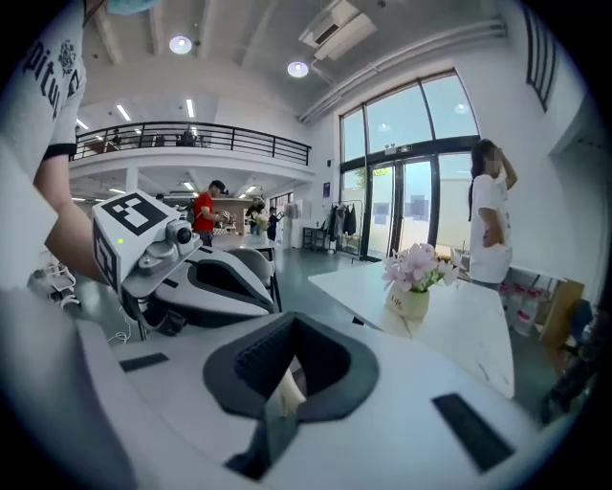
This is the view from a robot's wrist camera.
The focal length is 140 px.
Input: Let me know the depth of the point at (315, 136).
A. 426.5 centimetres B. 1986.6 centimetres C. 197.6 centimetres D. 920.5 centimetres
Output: A
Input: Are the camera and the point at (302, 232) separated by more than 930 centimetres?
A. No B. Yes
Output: A
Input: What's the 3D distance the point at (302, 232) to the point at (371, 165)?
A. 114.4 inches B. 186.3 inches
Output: A
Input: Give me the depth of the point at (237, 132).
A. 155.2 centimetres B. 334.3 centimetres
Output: B
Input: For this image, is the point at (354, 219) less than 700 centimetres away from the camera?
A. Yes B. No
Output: A
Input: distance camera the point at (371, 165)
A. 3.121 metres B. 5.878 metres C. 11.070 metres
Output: A
